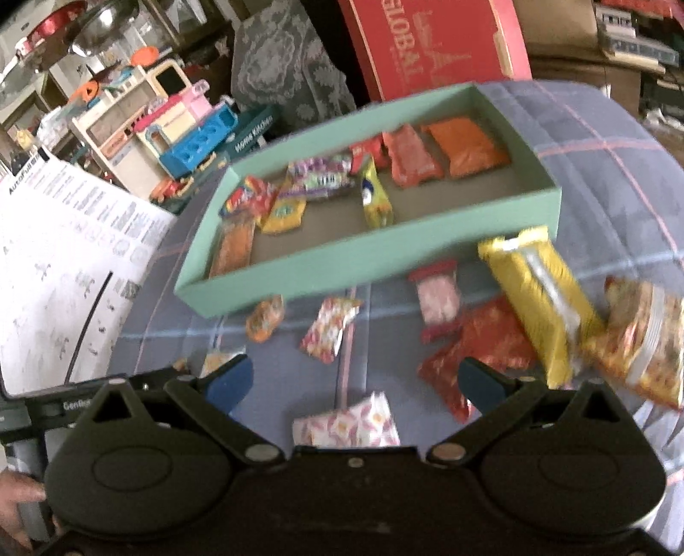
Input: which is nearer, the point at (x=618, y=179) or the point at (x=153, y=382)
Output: the point at (x=153, y=382)
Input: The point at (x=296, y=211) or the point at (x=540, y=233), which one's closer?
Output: the point at (x=540, y=233)
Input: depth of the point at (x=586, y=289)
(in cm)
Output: 20.0 cm
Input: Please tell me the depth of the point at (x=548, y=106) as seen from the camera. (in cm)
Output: 34.6 cm
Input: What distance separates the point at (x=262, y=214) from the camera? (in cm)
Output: 39.9 cm
